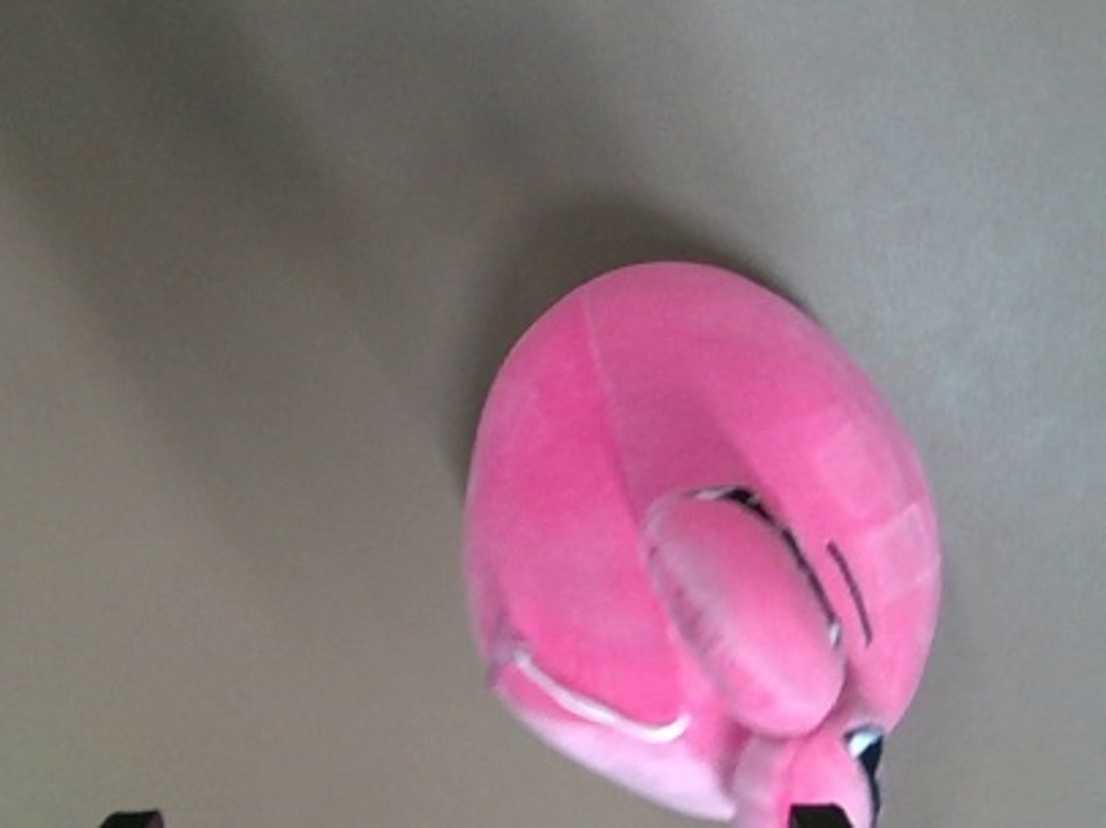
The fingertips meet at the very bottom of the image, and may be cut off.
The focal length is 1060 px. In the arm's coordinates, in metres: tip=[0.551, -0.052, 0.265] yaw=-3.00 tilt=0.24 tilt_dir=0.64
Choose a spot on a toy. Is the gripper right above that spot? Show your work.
Toy: at (693, 573)
Spot straight below the gripper: (605, 550)
Offset right in the picture ≈ 0.027 m
Offset up in the picture ≈ 0.012 m, ignoring height (the point only appears below the landing spot because of the viewpoint)
Picture right, in the arm's axes = (cos(yaw), sin(yaw)) = (cos(-3.00), sin(-3.00)) = (-0.990, -0.141)
Picture up, in the arm's axes = (-sin(yaw), cos(yaw)) = (0.141, -0.990)
Move = offset right * picture right + offset up * picture up = 0.027 * (-0.990, -0.141) + 0.012 * (0.141, -0.990) = (-0.025, -0.016) m
New position = tip + move = (0.551, -0.052) + (-0.025, -0.016) = (0.526, -0.068) m
Length of the move = sqrt((-0.025)^2 + (-0.016)^2) = 0.030 m
Lined up (within 0.02 m)? 0.030 >= 0.02, so no
